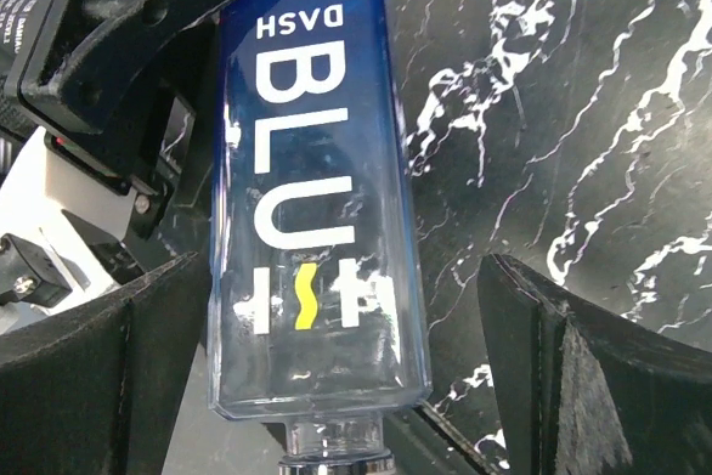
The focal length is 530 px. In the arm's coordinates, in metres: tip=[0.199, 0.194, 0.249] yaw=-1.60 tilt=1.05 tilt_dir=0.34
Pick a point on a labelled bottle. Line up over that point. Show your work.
Labelled bottle: pixel (316, 320)
Going straight down, the gripper lands at: (345, 263)
Offset right in the picture ≈ -0.003 m
Offset up in the picture ≈ -0.015 m
Picture right, in the arm's axes = (cos(yaw), sin(yaw)) = (cos(-1.60), sin(-1.60)) = (-0.029, -1.000)
Picture up, in the arm's axes = (-sin(yaw), cos(yaw)) = (1.000, -0.029)
Move = offset right × picture right + offset up × picture up = -0.003 × (-0.029, -1.000) + (-0.015) × (1.000, -0.029) = (-0.015, 0.003) m
Goal = tip + move = (0.199, 0.194) + (-0.015, 0.003) = (0.184, 0.197) m
Length of the move = √((-0.015)² + 0.003²) = 0.015 m
Lined up already (within 0.02 m)? 0.015 < 0.02, so yes
